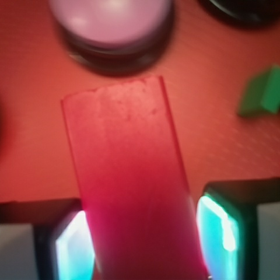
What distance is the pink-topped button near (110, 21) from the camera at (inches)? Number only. 4.2
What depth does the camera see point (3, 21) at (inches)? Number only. 5.7
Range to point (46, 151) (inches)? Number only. 5.6
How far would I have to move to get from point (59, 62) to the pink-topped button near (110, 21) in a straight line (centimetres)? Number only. 5.6
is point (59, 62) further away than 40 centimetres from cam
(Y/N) N
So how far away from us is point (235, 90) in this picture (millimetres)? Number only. 140
